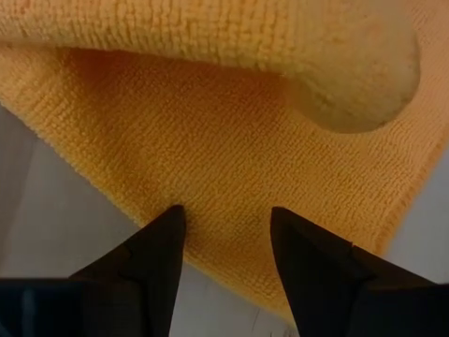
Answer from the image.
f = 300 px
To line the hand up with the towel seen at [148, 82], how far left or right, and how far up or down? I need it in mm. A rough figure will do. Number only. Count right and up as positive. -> -29, +48
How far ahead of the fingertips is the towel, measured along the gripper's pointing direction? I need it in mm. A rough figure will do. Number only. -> 10
